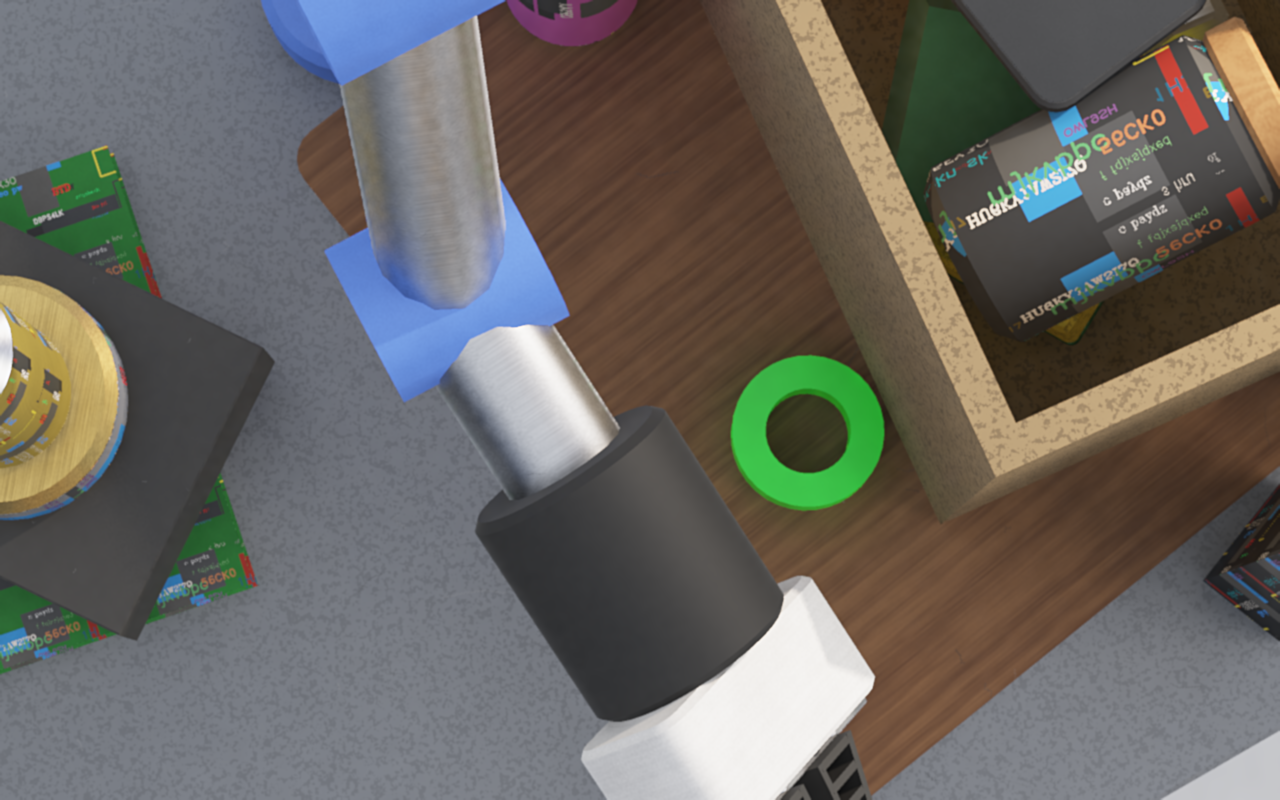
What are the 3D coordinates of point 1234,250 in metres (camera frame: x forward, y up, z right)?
(1.432, 0.057, 0.226)

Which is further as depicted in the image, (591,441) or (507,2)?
(507,2)

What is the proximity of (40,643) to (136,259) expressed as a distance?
148mm

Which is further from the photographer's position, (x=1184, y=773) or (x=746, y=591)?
(x=1184, y=773)

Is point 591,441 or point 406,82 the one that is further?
point 591,441

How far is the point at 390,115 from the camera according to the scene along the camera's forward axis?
42.85 inches

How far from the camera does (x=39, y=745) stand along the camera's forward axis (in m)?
1.417

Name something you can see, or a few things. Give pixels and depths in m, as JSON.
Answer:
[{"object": "jar", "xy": [1113, 182], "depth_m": 1.255}]

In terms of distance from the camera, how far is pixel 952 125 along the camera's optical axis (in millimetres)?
1321

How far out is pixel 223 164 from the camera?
56.66 inches

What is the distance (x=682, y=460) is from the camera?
3.953 ft

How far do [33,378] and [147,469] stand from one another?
0.409ft

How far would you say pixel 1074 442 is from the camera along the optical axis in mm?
1214

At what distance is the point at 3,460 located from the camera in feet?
4.259

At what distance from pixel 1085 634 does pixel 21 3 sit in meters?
0.471

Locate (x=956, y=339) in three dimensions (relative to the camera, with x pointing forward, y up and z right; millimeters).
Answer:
(1210, 19, 102)

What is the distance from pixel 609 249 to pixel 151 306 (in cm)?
18.0

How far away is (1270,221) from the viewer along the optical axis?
56.42 inches
